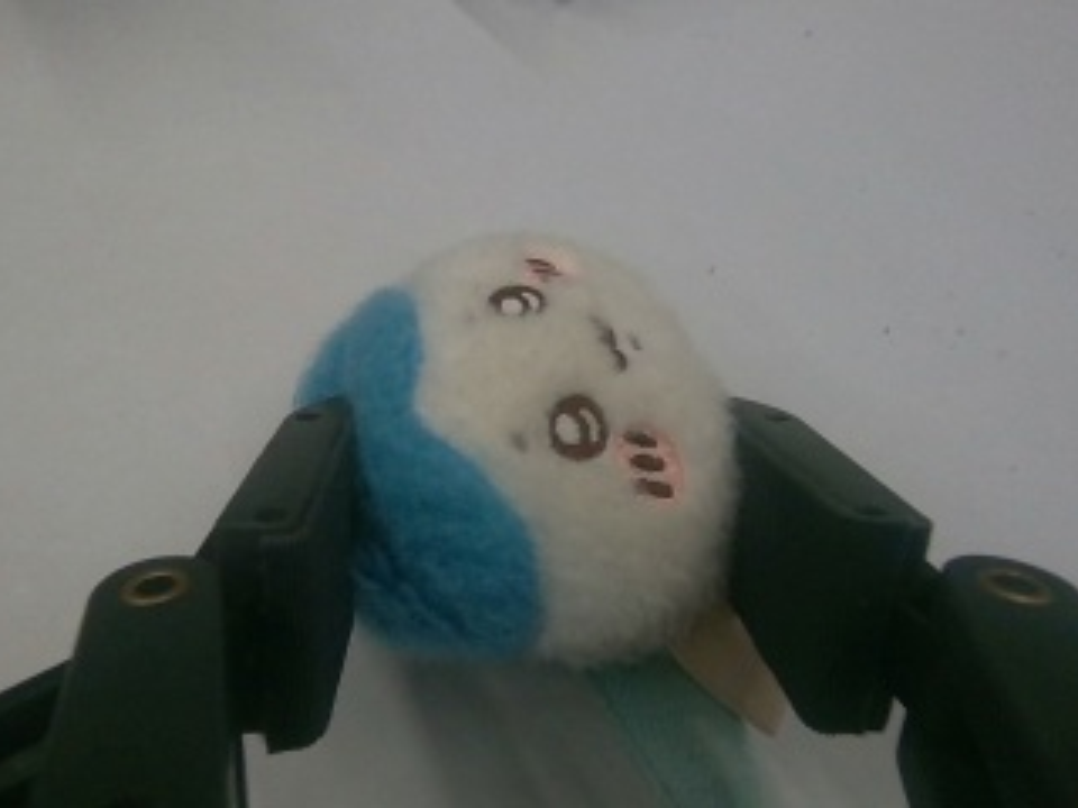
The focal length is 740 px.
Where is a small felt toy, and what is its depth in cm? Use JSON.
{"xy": [520, 378], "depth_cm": 7.5}
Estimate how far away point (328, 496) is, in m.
0.07
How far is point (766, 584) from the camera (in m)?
0.08
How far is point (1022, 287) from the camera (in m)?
0.16
